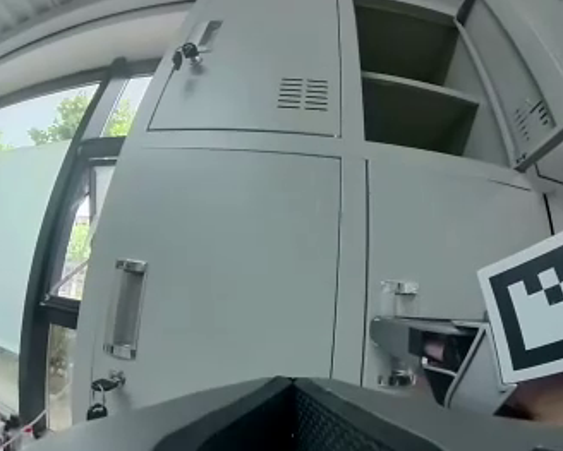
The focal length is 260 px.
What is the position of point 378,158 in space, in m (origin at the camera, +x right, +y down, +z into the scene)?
(0.121, -0.085, 0.310)

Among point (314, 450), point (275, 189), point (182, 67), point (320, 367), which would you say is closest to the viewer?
point (314, 450)

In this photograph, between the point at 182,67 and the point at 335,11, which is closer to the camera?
the point at 182,67

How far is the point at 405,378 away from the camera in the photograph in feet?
0.729

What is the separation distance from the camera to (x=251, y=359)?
23.7cm

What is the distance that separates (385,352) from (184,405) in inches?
8.81

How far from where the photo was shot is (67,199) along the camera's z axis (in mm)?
1159

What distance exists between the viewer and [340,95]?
1.137 ft

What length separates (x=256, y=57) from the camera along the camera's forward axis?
377mm

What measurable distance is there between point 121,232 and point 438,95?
0.576 meters

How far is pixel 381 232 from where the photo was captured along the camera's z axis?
0.278 m

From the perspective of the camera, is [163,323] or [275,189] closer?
[163,323]

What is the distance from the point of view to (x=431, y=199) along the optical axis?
0.290 meters

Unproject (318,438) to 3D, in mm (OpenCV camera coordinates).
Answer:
(13, 80, 78)

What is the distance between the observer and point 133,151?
12.73 inches

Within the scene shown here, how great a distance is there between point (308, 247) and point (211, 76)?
0.301 metres

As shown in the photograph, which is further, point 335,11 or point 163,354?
point 335,11

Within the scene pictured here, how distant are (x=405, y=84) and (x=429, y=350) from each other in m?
0.464

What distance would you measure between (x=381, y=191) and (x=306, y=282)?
0.141m

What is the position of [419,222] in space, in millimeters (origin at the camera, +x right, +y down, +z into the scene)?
(161, -6, 281)

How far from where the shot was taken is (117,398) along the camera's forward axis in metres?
0.220

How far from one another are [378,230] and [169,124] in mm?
307

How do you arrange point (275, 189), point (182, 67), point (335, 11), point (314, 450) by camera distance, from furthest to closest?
point (335, 11) → point (182, 67) → point (275, 189) → point (314, 450)
